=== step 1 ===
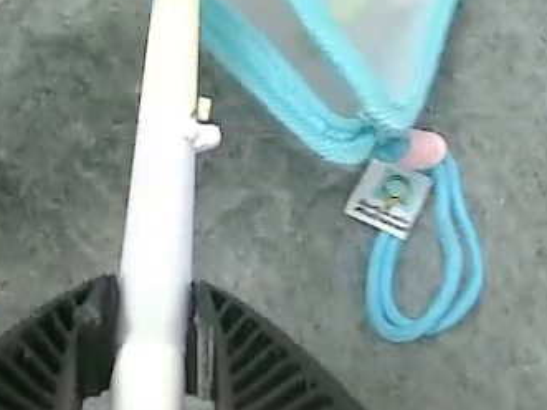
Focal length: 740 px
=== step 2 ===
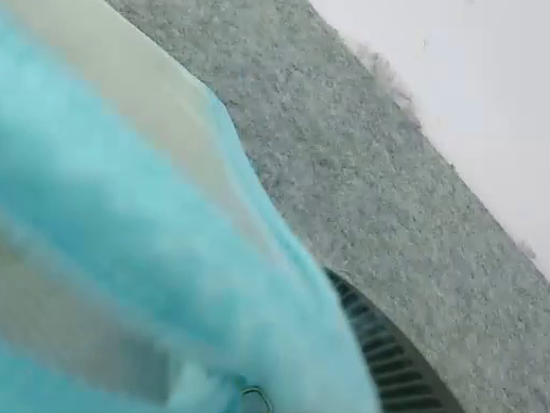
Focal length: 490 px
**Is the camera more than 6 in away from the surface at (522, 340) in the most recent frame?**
yes

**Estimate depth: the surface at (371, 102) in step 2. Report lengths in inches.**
12.6 in

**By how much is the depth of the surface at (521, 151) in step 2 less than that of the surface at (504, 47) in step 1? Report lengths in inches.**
2.2 in

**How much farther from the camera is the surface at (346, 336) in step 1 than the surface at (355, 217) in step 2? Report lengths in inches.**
2.0 in

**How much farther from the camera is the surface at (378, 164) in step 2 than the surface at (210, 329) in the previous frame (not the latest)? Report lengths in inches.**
6.6 in

